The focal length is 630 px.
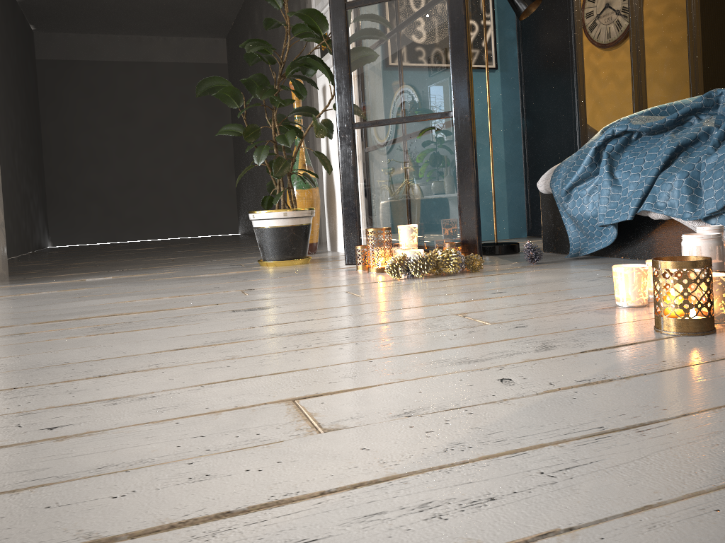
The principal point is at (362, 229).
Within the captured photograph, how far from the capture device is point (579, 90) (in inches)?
150

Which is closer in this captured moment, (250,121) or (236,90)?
(236,90)

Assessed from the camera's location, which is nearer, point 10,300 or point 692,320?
point 692,320

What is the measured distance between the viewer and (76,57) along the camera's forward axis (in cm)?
888

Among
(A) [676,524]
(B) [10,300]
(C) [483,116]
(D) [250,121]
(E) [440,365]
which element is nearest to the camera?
(A) [676,524]

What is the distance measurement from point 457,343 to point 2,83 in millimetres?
6511

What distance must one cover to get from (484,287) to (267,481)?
4.73 ft

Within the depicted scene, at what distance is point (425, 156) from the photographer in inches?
109

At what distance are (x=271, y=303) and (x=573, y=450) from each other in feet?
4.40

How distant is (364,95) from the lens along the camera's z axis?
2877 mm

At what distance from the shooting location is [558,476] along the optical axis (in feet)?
2.01

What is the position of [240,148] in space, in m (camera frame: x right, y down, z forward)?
(-1.75, -1.15, 8.99)

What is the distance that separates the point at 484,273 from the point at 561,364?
1.37m

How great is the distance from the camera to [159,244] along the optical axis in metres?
7.45

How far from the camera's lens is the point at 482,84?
14.0ft

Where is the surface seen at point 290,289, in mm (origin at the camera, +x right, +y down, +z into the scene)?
(-257, 218, 2239)

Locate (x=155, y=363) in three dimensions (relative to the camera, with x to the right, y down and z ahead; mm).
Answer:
(-397, 259, 1201)

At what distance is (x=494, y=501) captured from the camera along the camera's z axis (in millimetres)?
568

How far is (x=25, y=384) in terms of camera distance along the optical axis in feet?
3.59

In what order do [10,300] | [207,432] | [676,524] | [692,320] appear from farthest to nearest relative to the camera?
[10,300], [692,320], [207,432], [676,524]

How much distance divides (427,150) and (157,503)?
7.54 ft

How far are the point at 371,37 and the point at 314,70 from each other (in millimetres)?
538

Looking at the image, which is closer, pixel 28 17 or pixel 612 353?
pixel 612 353
